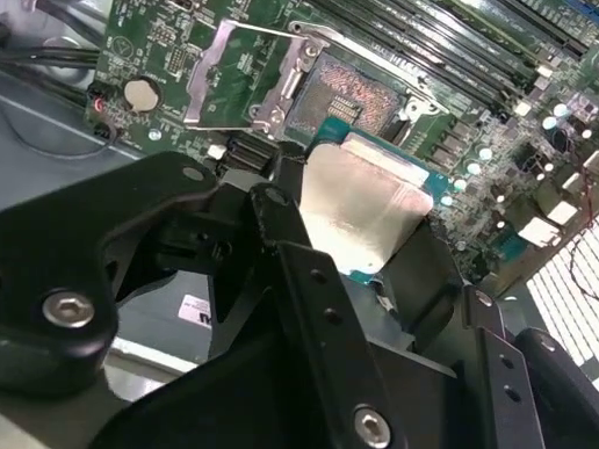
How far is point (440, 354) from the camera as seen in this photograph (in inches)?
4.17

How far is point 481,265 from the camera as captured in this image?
1.099ft

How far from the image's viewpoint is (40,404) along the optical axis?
0.059m

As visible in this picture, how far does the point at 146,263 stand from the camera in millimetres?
98

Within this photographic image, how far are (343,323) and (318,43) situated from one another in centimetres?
21.7

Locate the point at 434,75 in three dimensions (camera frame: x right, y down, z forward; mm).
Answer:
(79, -87, 266)

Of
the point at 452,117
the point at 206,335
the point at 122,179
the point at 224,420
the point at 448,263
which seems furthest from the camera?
the point at 452,117

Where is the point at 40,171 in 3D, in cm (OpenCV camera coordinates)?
(-14.3, -3.0, 26.1)

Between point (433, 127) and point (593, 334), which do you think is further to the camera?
point (433, 127)

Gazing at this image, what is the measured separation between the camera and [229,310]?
0.104 meters

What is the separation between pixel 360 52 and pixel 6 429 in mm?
251

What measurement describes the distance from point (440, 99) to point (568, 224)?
0.118 m

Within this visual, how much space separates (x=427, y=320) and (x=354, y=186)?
0.045m

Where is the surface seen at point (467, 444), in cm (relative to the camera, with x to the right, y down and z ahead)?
(2.8, 3.6, 7.4)

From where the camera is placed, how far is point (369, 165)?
13.6cm

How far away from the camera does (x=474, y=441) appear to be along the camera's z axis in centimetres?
7.3

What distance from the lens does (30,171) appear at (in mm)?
258

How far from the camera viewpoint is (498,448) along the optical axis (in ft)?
0.221

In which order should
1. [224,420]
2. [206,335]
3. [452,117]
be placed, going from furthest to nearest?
[452,117] > [206,335] > [224,420]

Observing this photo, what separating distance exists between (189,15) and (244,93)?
0.052 meters

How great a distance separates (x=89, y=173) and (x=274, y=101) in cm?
11.8

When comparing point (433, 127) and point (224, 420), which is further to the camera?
point (433, 127)

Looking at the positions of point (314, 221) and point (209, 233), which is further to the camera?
point (314, 221)
